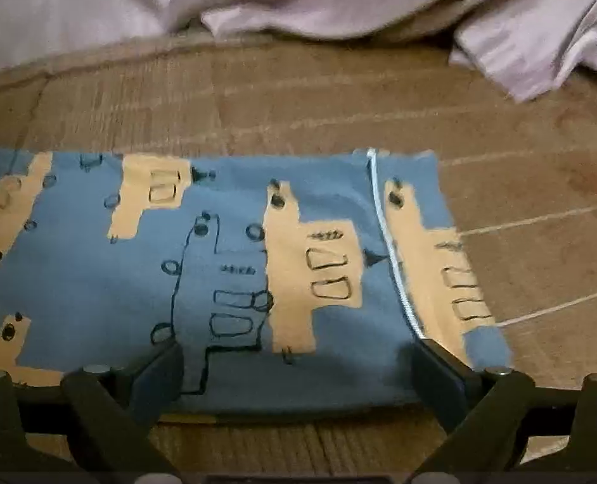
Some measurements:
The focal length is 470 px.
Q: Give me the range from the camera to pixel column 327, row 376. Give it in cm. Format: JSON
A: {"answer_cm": 16.3}
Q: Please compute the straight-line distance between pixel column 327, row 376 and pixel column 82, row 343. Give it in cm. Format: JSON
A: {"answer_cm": 9.7}
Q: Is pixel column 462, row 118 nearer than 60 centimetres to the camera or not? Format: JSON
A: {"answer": true}
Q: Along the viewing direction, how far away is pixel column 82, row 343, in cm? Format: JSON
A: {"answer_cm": 17.3}
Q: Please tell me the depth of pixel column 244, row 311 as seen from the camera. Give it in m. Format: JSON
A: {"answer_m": 0.186}
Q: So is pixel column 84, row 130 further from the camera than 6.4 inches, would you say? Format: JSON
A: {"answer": true}
